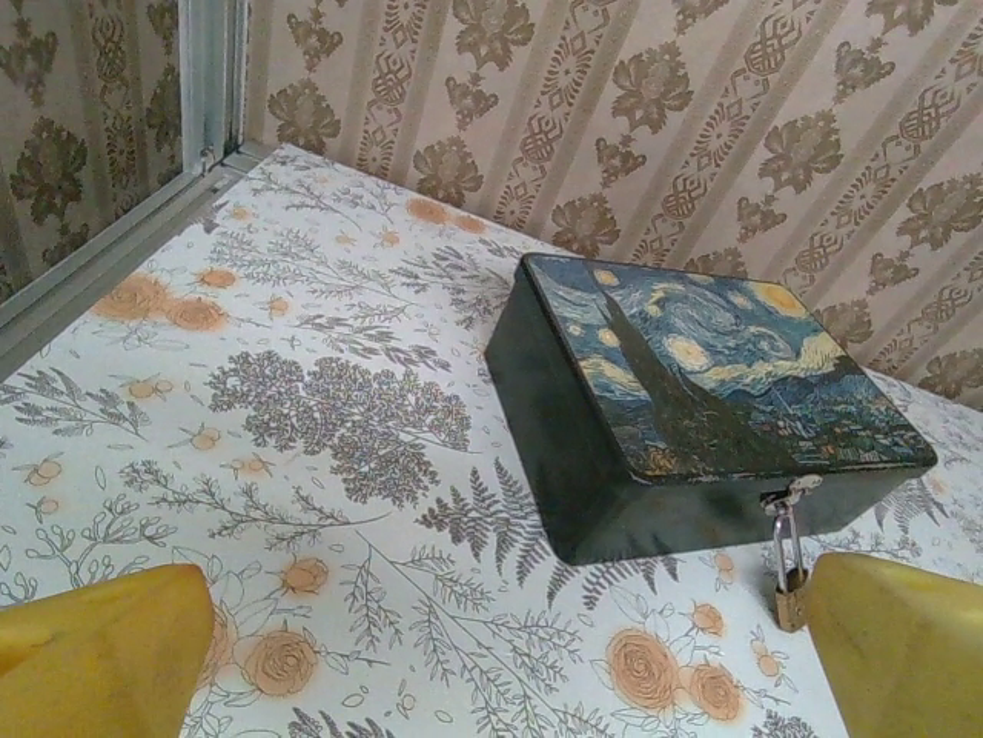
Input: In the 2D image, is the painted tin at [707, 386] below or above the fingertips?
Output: above
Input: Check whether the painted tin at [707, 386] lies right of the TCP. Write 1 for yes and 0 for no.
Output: 1
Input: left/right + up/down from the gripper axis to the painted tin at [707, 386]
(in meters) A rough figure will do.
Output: right by 0.12 m, then down by 0.09 m
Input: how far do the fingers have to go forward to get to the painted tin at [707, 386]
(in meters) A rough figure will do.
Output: 0.24 m
